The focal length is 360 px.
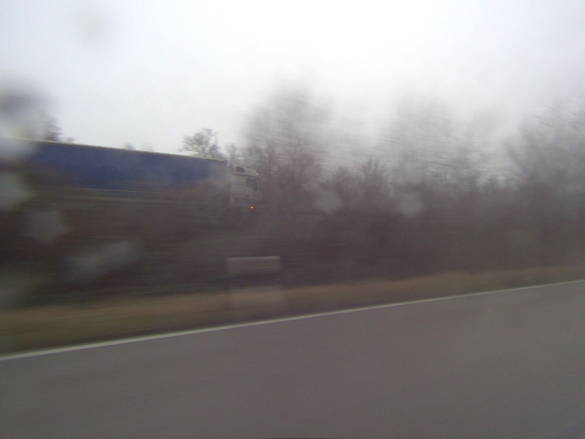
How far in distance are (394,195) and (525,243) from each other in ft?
26.2

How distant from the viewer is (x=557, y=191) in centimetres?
2042

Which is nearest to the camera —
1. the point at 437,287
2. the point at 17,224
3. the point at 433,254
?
the point at 437,287

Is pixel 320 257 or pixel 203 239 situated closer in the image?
pixel 203 239

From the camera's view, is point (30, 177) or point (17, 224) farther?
point (30, 177)

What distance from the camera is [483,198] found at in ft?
57.3

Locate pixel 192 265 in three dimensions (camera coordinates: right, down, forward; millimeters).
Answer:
(-2666, 1186, 9675)

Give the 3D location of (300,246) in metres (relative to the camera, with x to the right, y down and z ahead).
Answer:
(0.26, 0.80, 11.27)

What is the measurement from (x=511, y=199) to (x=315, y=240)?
1270 cm

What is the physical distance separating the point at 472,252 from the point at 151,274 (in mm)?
12796

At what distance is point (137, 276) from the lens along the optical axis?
922 cm

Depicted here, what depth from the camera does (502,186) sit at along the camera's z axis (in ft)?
64.5

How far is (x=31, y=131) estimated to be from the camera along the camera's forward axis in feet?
65.7

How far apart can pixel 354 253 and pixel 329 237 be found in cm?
111

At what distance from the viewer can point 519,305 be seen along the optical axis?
6.58m

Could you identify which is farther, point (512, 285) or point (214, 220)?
point (214, 220)

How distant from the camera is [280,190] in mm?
12562

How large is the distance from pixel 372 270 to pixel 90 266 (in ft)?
27.6

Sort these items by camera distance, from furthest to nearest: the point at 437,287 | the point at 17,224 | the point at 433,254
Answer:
1. the point at 433,254
2. the point at 17,224
3. the point at 437,287

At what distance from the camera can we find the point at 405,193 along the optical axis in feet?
46.8

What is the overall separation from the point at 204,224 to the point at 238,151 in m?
4.92

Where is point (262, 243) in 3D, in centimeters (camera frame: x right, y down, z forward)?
(-86, 65, 1043)

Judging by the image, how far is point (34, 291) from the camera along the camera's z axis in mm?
8111
